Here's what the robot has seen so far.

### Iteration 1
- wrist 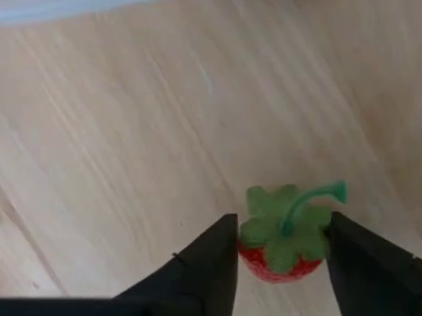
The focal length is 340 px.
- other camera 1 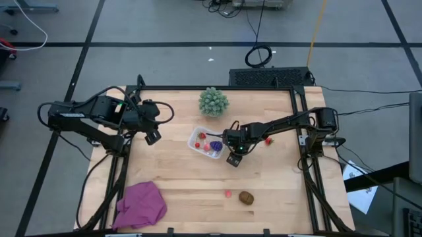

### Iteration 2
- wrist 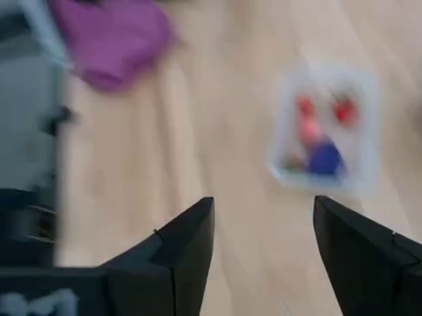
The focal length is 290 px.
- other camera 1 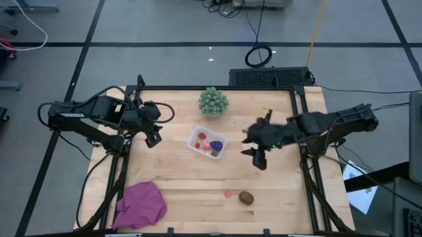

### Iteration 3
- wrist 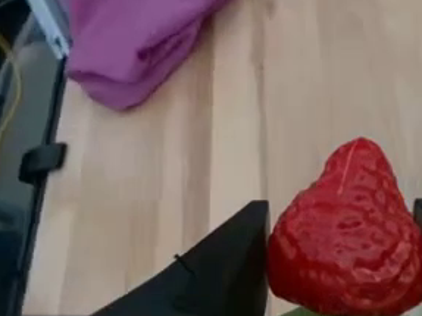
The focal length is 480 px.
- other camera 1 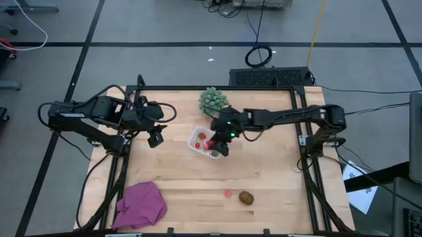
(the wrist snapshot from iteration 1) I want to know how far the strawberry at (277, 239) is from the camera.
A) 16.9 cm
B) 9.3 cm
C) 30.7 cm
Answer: B
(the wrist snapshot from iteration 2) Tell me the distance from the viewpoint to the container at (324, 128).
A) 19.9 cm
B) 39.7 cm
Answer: B
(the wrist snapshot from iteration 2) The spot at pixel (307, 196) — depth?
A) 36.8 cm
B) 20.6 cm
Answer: A
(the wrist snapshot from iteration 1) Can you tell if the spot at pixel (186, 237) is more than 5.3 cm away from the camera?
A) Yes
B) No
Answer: A
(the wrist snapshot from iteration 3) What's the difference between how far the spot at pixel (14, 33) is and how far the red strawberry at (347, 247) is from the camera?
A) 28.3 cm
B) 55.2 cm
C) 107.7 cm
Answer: B
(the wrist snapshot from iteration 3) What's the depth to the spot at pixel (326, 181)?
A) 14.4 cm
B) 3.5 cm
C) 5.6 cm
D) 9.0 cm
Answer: D
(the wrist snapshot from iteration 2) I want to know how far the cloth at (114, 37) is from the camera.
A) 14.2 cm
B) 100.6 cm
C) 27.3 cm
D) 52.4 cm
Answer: D
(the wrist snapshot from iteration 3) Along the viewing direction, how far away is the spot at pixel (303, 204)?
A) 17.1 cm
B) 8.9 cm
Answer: B
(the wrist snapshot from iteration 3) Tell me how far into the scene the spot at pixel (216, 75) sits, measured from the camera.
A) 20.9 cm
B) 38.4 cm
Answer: B
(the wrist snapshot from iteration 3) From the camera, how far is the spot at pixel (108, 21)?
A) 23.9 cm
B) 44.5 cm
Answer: B
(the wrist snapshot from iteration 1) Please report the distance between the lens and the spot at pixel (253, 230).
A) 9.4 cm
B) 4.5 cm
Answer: A
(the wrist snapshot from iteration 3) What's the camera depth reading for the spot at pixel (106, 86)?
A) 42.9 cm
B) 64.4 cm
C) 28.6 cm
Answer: A
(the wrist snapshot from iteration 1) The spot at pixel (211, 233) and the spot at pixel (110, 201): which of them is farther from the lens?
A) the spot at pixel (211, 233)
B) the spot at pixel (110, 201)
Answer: B
